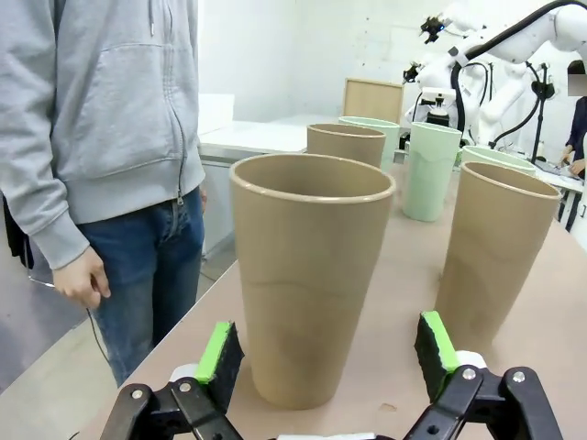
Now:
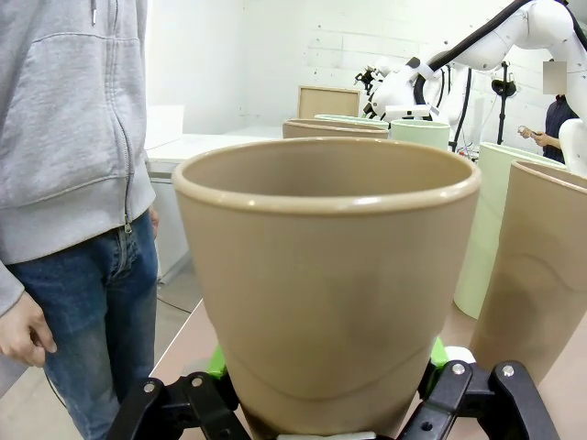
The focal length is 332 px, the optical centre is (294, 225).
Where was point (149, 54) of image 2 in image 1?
[201, 45]
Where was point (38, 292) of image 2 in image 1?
[100, 248]
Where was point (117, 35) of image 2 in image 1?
[173, 43]
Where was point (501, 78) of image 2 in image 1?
[541, 79]
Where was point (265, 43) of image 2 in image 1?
[315, 34]
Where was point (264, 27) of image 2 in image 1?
[314, 19]
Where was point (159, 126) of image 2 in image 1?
[209, 114]
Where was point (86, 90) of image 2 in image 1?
[148, 89]
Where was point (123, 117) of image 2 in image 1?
[178, 110]
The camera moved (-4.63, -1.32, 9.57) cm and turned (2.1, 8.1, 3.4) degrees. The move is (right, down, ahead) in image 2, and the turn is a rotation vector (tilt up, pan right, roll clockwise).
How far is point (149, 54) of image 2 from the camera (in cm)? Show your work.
In image 1: (201, 45)
Lens distortion: too large to triangulate
Estimated depth ≈ 144.3 cm
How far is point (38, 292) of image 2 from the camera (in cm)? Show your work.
In image 1: (100, 248)
Lens distortion: too large to triangulate
Estimated depth ≈ 35.1 cm
